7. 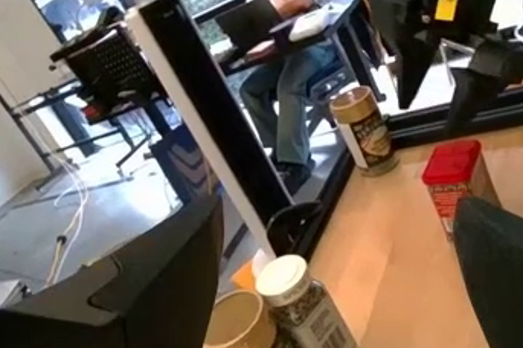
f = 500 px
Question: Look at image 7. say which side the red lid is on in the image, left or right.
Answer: Right

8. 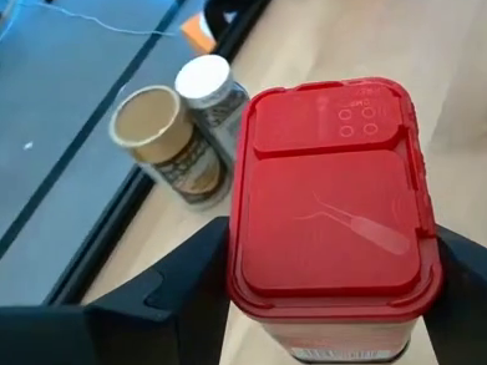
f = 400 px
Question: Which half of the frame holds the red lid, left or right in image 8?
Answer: Right

